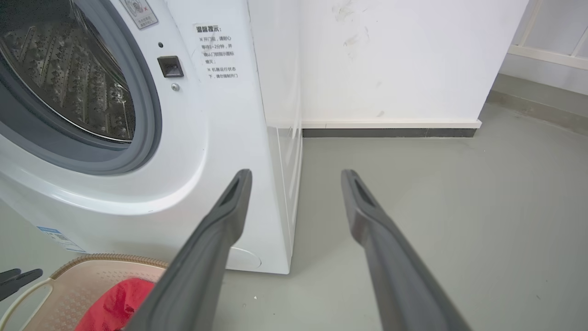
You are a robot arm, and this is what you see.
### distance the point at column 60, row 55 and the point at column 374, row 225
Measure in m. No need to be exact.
That's roughly 0.77 m.

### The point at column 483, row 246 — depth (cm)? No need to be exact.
It's 54 cm away.

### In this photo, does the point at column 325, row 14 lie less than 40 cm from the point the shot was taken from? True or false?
False.

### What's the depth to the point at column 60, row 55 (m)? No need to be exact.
Close to 0.51 m.

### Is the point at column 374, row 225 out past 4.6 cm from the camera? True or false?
True.

